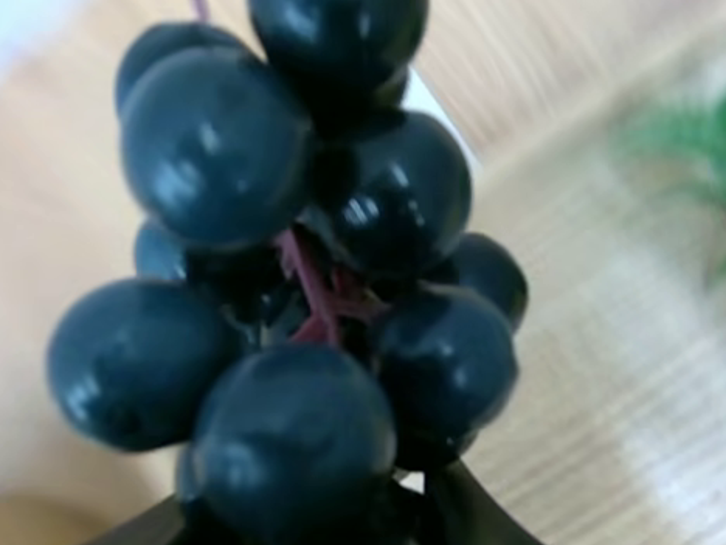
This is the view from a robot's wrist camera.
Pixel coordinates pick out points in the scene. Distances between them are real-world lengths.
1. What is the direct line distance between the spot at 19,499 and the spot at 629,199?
0.245 m
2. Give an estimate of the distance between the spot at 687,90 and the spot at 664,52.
0.014 m
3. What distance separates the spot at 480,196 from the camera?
0.173 m
